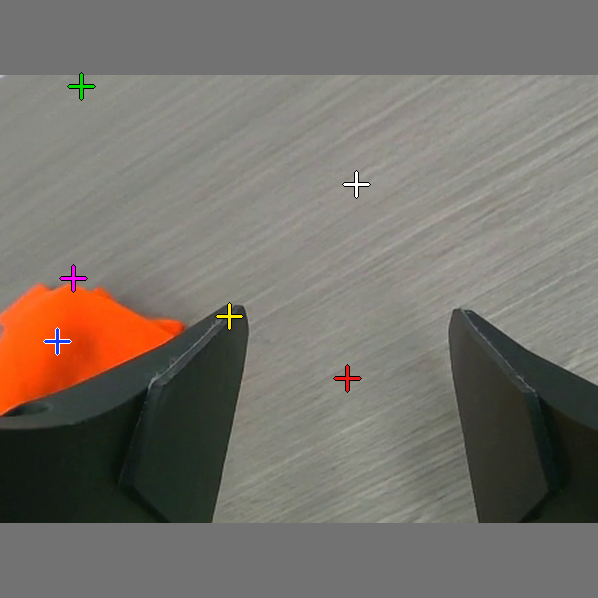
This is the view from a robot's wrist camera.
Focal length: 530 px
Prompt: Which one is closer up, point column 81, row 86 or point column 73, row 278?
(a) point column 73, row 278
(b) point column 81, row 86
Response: a

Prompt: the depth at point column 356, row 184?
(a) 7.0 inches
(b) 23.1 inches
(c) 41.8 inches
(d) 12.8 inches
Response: d

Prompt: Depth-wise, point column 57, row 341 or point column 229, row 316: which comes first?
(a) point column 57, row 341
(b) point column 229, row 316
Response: b

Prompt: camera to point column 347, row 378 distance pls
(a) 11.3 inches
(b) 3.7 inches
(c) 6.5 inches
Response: a

